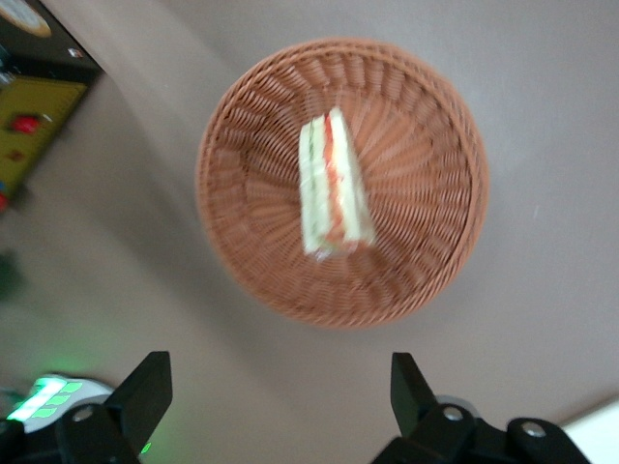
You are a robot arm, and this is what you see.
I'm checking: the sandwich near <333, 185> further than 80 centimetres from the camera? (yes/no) No
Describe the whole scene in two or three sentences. A round brown wicker basket holding a wrapped sandwich sits on a plain grey surface, seen from above. Two black gripper fingers reach in at the bottom, with a green-lit device near the lower left. Part of a yellow and black object with red parts shows at the upper left.
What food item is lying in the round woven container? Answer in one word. Sandwich
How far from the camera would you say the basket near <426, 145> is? The camera is 38.4 centimetres from the basket near <426, 145>.
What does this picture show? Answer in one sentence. It shows a view from above a robot gripper of a wrapped sandwich in a round wicker basket on a grey surface.
